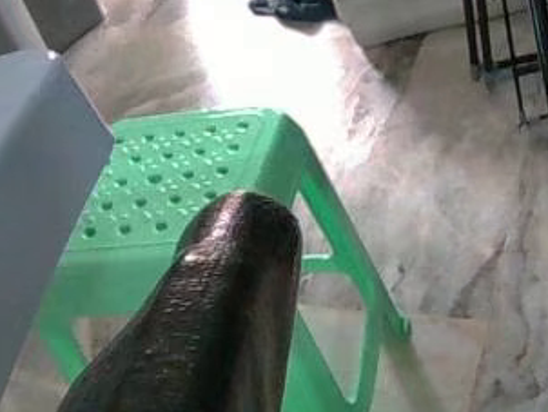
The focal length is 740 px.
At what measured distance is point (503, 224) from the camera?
44.29 inches

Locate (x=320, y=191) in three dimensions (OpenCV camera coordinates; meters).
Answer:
(0.055, -0.016, 0.861)

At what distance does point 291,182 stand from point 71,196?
1.625ft

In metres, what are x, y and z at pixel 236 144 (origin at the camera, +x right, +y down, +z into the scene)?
(-0.036, -0.063, 0.776)

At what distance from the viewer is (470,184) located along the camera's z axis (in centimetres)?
121.7

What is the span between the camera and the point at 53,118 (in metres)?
0.294

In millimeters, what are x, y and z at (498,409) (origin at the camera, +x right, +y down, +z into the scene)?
(278, 255, 893)

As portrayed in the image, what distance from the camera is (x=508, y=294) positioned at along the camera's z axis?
1.018m

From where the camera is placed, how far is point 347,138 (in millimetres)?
1418

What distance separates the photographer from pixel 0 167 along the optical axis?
258 mm

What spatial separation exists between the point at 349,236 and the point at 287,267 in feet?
2.702

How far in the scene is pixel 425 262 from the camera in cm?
112.1

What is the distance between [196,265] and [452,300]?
1.009 meters

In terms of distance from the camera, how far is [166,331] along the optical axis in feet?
0.228

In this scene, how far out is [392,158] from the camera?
4.371ft
